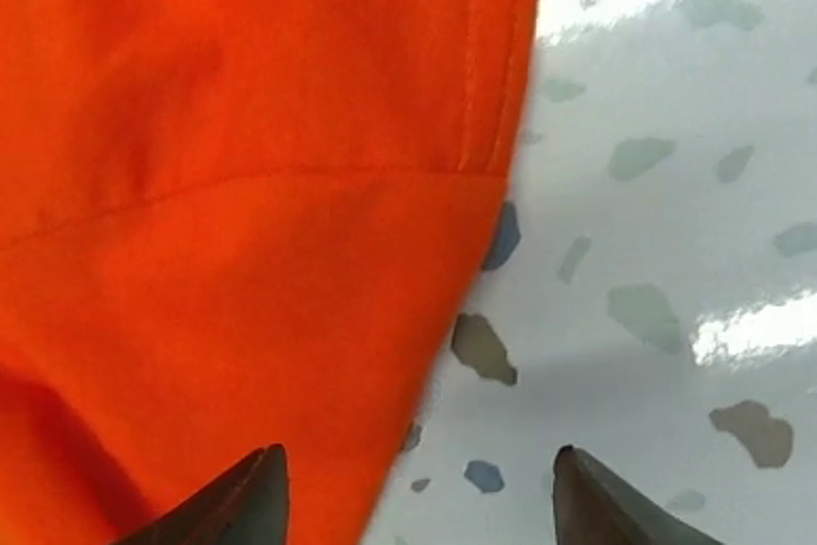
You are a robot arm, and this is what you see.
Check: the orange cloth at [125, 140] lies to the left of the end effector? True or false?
True.
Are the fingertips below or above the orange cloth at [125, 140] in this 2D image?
Below.
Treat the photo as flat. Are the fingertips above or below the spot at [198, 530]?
Above.
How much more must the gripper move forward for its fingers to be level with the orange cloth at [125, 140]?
78 millimeters.
